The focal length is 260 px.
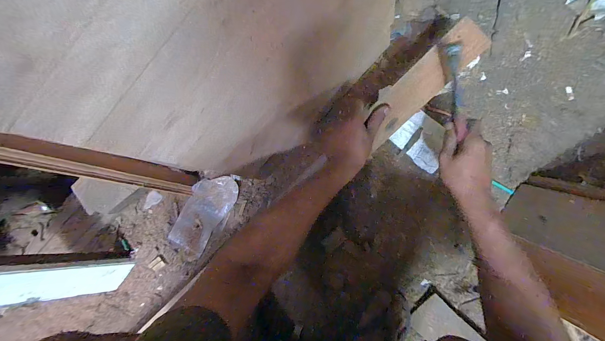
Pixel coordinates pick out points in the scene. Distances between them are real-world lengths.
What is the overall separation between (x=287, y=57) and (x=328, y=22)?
0.296ft

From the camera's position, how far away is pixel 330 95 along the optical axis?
22.56 inches

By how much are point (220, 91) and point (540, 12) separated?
2.406 feet

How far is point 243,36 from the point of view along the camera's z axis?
301 mm

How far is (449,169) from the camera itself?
1.377 feet

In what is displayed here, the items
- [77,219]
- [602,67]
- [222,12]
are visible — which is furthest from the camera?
[77,219]

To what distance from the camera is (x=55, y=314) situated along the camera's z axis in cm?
80.1

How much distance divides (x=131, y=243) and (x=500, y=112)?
3.358 ft

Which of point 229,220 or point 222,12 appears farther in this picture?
point 229,220

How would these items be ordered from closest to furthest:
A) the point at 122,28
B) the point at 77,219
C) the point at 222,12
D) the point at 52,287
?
the point at 122,28
the point at 222,12
the point at 52,287
the point at 77,219

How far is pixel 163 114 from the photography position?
30.7cm

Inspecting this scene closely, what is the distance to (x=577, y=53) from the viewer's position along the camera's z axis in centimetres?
58.6

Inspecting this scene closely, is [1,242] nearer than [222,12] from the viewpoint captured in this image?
No

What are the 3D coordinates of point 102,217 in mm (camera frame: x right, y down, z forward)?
(-544, 127, 710)

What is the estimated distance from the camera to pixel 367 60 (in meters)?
0.568

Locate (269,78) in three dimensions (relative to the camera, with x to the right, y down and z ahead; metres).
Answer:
(-0.049, -0.137, 0.388)

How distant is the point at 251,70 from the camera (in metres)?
0.352

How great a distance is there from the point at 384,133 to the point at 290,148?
0.224 metres

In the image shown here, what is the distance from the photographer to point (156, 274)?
2.346ft

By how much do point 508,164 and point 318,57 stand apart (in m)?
0.503

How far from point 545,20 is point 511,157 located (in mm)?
316

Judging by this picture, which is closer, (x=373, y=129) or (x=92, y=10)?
(x=92, y=10)

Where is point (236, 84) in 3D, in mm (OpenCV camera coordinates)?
(-89, -116, 352)
